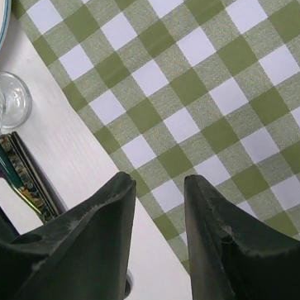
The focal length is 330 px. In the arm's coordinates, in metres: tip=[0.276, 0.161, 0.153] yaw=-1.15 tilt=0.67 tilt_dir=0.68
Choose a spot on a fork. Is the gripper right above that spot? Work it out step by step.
Fork: pixel (2, 171)
Going straight down, the gripper lands at: (193, 124)
Offset right in the image ≈ -0.191 m
Offset up in the image ≈ -0.056 m
Image right, in the arm's axes = (cos(yaw), sin(yaw)) = (cos(-1.15), sin(-1.15)) = (0.408, -0.913)
Image up, in the arm's axes = (-sin(yaw), cos(yaw)) = (0.913, 0.408)
Move = offset right * image right + offset up * image up = -0.191 * (0.408, -0.913) + (-0.056) * (0.913, 0.408) = (-0.129, 0.152) m
Goal = tip + move = (0.276, 0.161) + (-0.129, 0.152) = (0.147, 0.313) m
Length of the move = sqrt((-0.129)^2 + 0.152^2) = 0.199 m
Lined up (within 0.02 m)? 0.199 >= 0.02, so no
